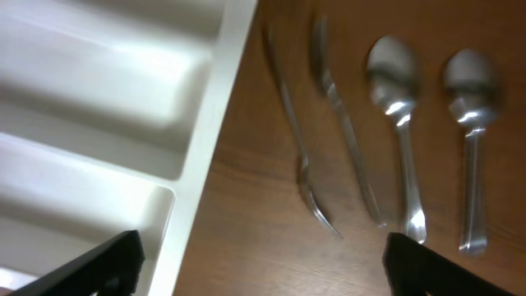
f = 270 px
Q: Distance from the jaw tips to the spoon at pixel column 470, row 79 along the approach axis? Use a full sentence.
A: Along the gripper's pointing direction, the spoon at pixel column 470, row 79 lies ahead of the fingertips by 0.171 m.
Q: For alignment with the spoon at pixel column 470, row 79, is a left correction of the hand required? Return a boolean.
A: false
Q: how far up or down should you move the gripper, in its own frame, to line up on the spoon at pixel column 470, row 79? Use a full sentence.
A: The up/down move of the end effector in its own frame that lines it up with the spoon at pixel column 470, row 79 is 0.028 m up.
